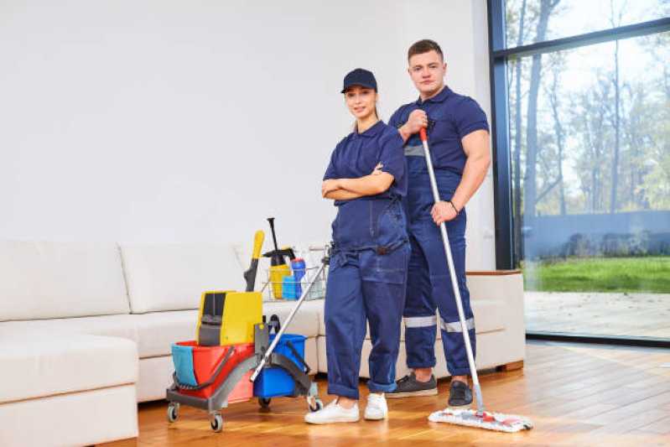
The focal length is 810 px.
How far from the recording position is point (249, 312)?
3.00m

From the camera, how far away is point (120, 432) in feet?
8.69

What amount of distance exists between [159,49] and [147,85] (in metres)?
0.23

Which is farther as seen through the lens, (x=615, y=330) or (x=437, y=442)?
(x=615, y=330)

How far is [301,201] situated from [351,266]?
2370mm

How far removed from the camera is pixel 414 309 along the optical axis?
341 cm

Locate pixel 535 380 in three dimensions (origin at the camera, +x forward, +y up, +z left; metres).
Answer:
(3.93, -0.76, -0.98)

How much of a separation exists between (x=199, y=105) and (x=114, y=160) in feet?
2.22

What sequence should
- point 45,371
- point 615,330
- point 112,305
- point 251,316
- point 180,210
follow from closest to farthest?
point 45,371 < point 251,316 < point 112,305 < point 180,210 < point 615,330

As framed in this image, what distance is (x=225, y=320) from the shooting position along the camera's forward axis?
296 cm

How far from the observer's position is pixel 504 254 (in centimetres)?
594

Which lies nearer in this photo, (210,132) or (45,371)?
(45,371)

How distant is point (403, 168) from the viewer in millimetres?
2971

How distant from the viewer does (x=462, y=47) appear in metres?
5.89

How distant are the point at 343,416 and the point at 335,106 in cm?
301

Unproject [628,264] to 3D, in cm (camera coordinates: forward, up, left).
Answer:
(539, -27, -196)

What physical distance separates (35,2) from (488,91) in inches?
129

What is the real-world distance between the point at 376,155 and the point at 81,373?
128 centimetres

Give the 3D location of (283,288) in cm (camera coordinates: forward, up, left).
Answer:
(383, -31, 25)

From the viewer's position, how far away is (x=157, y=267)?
13.3ft

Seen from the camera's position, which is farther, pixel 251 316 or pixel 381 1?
pixel 381 1

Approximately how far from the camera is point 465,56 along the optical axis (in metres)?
5.88

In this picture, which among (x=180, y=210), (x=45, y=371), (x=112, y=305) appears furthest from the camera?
(x=180, y=210)
